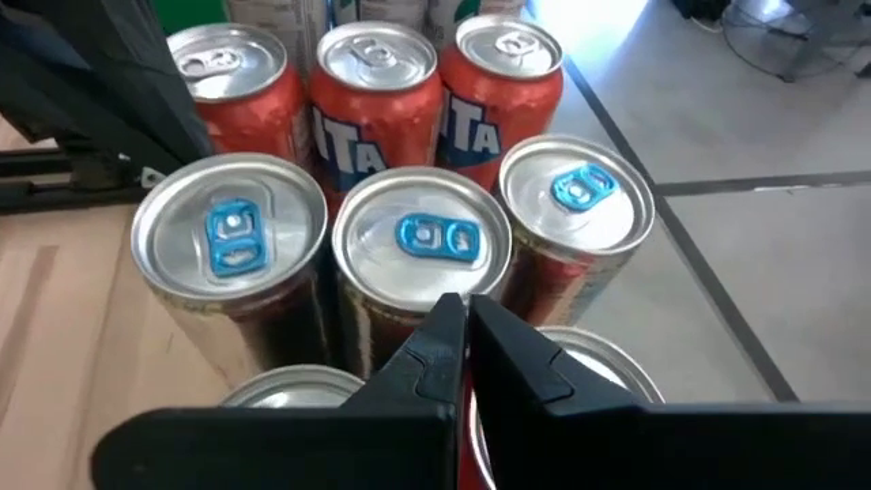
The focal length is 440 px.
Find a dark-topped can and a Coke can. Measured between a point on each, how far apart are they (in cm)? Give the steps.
Dark-topped can: at (422, 232), depth ≈ 12.7 cm
Coke can: at (500, 72), depth ≈ 20.1 cm
Difference in the image plane ≈ 8.1 cm
Depth difference = 20.1 - 12.7 = 7.4 cm
Straight-line distance = √(difference in the image plane² + depth difference²) = √(8.1² + 7.4²) = 11.0 cm
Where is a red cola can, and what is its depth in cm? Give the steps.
Position in the image: (376, 86)
Opposite edges: (313, 120), (440, 114)
Size in the image = √((440 - 313)² + (120 - 114)²) = 127 px
Actual size ≈ 5.8 cm
Depth = focal length · actual size / size in the image = 440 · 5.8 / 127 = 20.1 cm
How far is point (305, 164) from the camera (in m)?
0.215
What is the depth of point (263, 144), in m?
0.187
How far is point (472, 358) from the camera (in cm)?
9.5
